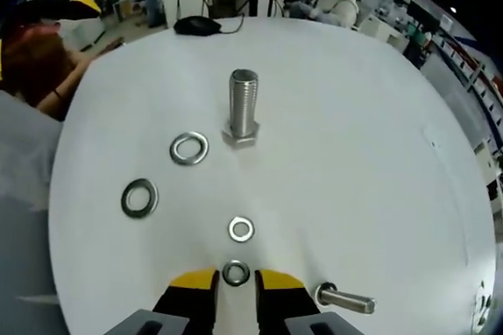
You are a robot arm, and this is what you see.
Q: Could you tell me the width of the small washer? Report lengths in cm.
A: 1.9 centimetres.
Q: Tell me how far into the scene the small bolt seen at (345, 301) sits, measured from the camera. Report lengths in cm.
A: 7.8 centimetres.
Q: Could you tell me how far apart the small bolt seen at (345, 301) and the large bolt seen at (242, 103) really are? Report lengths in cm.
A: 14.4 centimetres.
